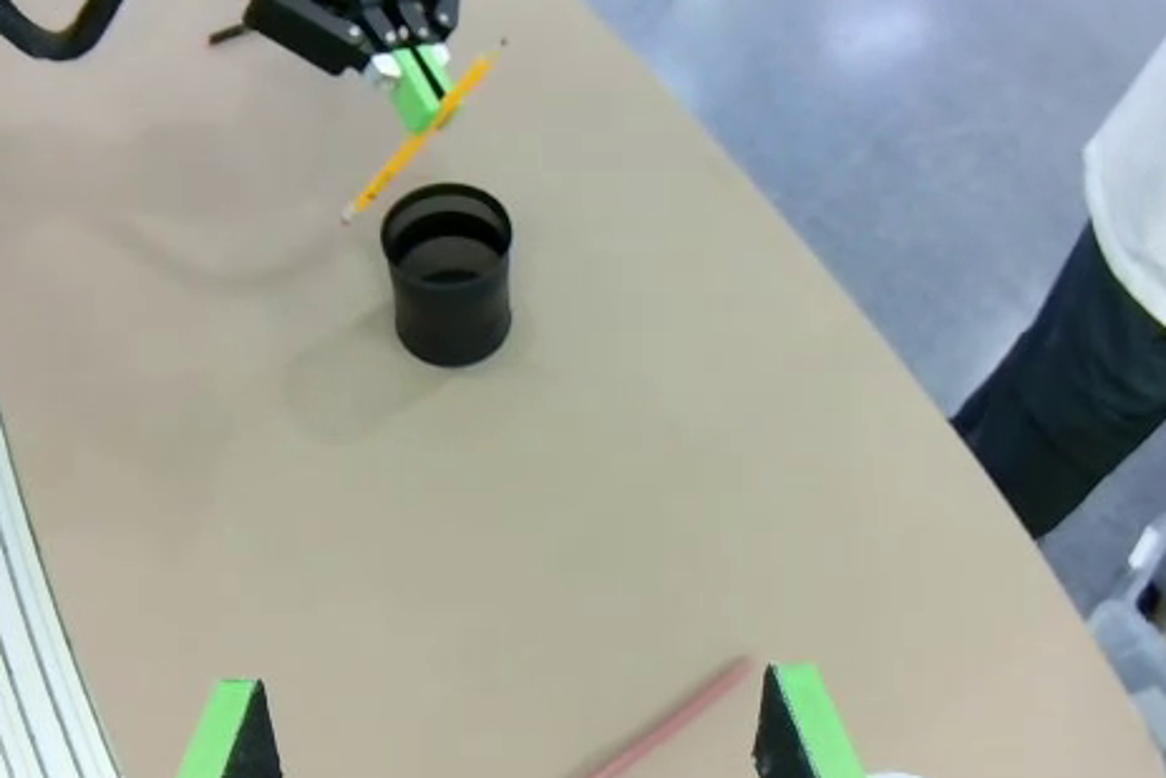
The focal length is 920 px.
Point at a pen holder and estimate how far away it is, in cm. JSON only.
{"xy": [447, 235], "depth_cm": 61.3}
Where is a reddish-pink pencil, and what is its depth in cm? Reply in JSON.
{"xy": [734, 676], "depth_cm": 53.4}
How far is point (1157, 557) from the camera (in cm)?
134.7
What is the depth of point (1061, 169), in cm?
199.5
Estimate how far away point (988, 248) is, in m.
1.87
